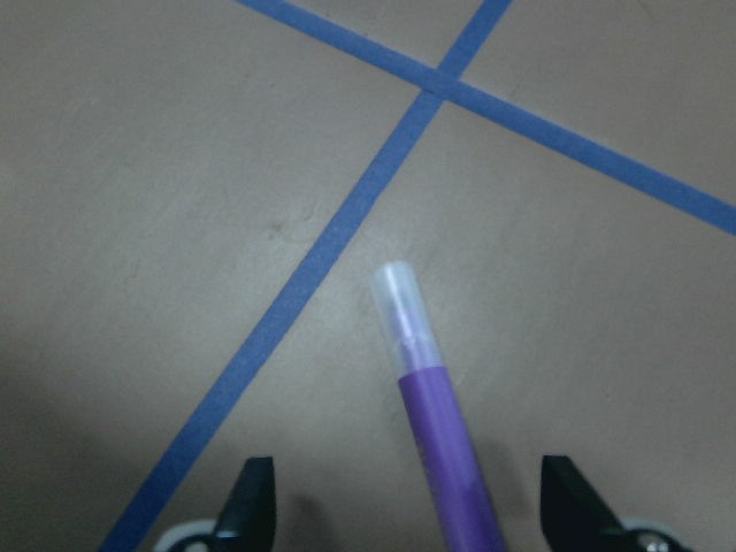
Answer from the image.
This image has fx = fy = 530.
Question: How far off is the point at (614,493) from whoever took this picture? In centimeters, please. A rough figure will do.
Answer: 15

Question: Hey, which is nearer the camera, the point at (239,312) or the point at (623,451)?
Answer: point at (623,451)

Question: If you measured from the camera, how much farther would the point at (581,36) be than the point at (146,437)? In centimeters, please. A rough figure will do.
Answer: 3

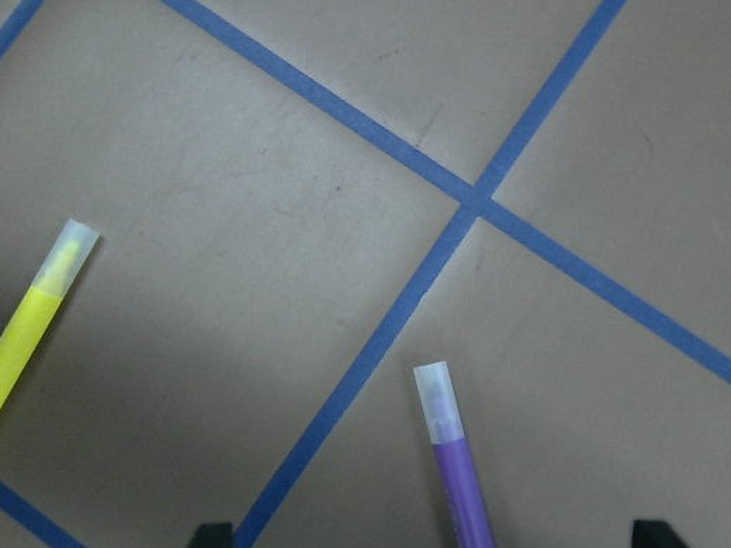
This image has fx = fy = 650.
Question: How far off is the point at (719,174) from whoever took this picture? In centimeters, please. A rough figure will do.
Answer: 30

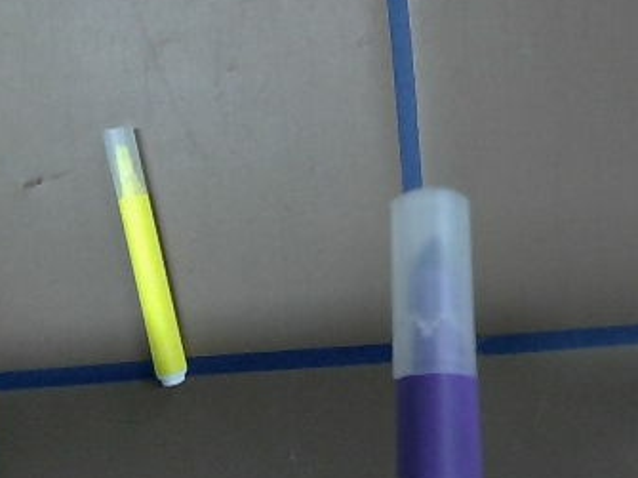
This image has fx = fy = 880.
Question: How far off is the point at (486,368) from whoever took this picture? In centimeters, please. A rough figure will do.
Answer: 44

